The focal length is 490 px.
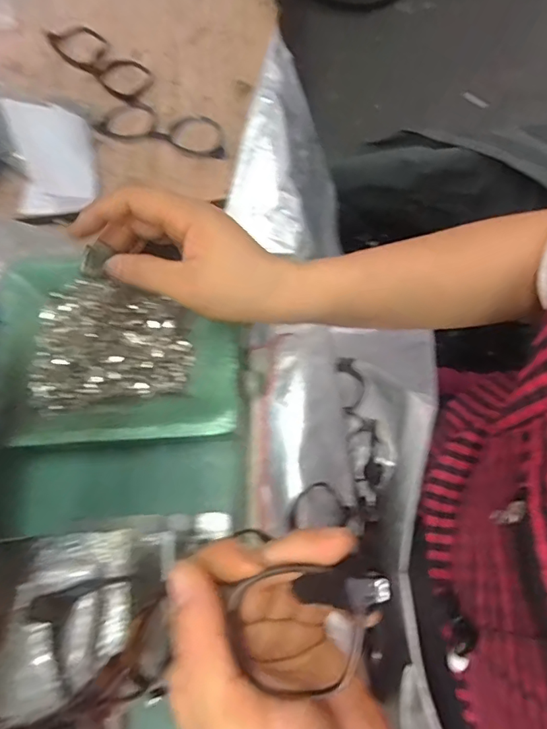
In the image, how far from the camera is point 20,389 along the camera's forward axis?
1.320 feet

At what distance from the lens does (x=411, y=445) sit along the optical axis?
499 millimetres

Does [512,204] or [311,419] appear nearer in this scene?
[311,419]

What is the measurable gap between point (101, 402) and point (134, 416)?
0.031m

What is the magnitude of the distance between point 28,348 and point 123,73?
1.352ft

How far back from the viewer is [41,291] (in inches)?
16.90

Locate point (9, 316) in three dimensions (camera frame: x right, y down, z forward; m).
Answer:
(-0.220, -0.040, 0.423)

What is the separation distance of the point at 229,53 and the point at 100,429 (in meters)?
0.549

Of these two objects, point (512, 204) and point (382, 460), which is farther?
point (512, 204)

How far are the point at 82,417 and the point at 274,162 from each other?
12.83 inches

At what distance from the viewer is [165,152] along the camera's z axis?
0.553 meters

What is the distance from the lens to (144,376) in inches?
15.70

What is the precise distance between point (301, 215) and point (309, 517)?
0.297m

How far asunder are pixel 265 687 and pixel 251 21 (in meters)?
0.778

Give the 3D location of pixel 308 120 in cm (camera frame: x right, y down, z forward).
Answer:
(4.8, -33.2, 65.4)

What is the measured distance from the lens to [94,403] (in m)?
0.394

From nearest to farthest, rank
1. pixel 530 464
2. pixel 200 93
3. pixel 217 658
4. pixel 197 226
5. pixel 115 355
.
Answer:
1. pixel 217 658
2. pixel 530 464
3. pixel 197 226
4. pixel 115 355
5. pixel 200 93

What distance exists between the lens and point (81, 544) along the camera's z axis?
0.245 metres

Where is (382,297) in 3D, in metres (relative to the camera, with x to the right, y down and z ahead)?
(0.077, -0.047, 0.341)

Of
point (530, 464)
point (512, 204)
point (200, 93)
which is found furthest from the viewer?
point (512, 204)

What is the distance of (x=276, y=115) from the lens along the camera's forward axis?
0.548 metres

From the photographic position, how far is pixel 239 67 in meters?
0.641

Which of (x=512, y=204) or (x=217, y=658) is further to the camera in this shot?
(x=512, y=204)
